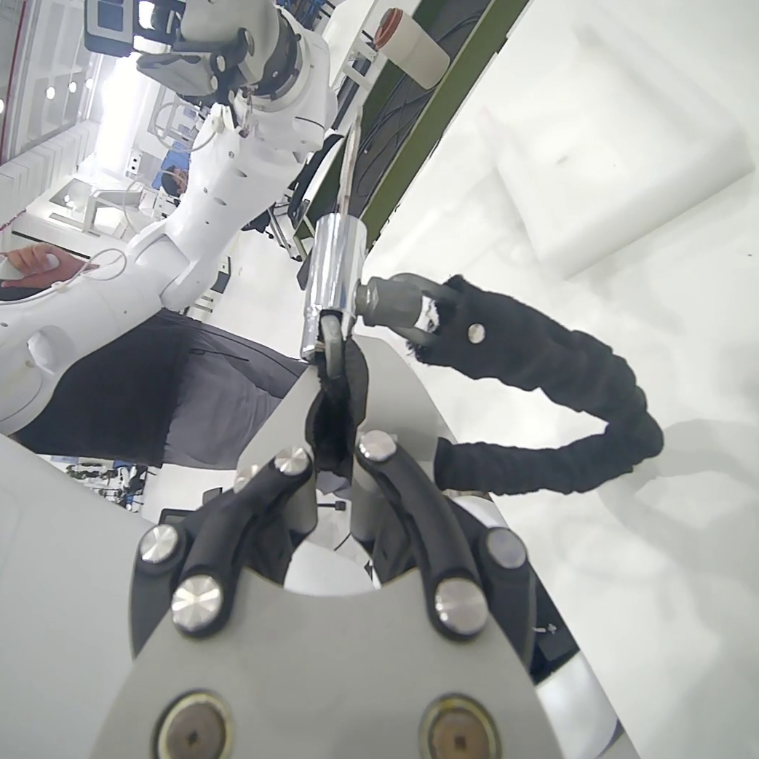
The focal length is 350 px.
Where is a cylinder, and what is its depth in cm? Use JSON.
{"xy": [402, 38], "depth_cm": 63.5}
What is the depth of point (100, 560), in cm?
26.1
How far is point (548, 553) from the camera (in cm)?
29.5
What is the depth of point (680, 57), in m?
0.281
